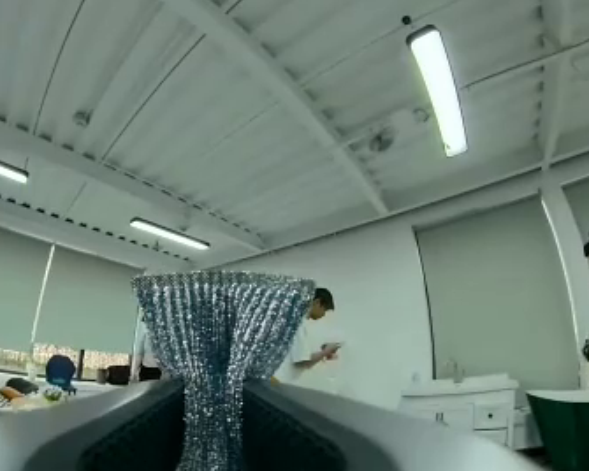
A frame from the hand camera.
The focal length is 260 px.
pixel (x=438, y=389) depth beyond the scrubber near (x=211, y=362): 7.1ft
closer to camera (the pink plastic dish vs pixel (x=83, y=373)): Not in frame
